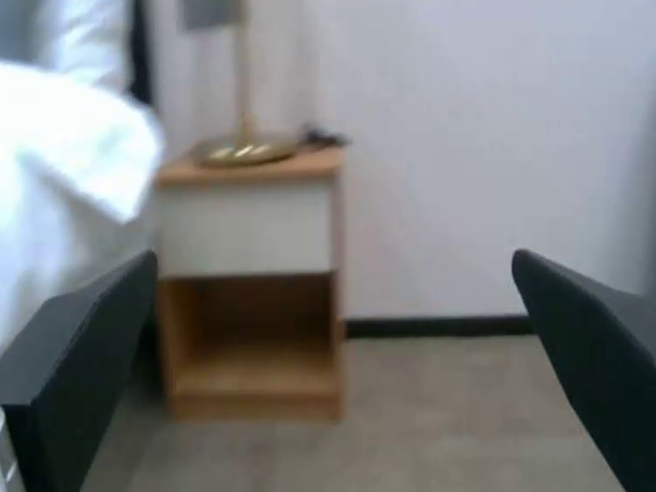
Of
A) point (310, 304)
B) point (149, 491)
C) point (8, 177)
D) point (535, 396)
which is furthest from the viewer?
point (310, 304)

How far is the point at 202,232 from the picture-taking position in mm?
852

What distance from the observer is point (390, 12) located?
107.7cm

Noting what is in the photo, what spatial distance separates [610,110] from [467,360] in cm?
58.3

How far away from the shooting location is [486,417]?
0.959 m

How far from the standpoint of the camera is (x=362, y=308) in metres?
1.238

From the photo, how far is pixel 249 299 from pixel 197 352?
0.606 ft

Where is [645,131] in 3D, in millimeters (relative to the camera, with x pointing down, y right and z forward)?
(-213, 783, 1122)

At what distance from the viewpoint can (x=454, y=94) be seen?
43.85 inches

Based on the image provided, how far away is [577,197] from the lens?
1162 millimetres

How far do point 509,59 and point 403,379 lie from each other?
2.125 feet

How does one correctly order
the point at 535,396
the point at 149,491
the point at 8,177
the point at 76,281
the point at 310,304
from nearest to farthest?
1. the point at 8,177
2. the point at 76,281
3. the point at 149,491
4. the point at 535,396
5. the point at 310,304

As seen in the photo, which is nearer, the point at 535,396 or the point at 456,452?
the point at 456,452

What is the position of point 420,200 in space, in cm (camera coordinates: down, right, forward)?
(-9.1, 24.5, 117.3)

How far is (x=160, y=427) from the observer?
37.40 inches

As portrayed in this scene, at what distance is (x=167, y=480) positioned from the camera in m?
0.822

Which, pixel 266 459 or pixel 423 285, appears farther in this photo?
pixel 423 285

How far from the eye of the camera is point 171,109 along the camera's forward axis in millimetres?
1125

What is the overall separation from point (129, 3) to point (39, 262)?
680mm

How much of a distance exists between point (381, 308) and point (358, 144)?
1.159 feet

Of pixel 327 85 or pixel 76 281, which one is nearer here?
pixel 76 281

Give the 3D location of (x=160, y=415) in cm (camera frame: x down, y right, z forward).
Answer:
(30.1, -39.8, 98.5)

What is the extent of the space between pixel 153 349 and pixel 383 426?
698 mm
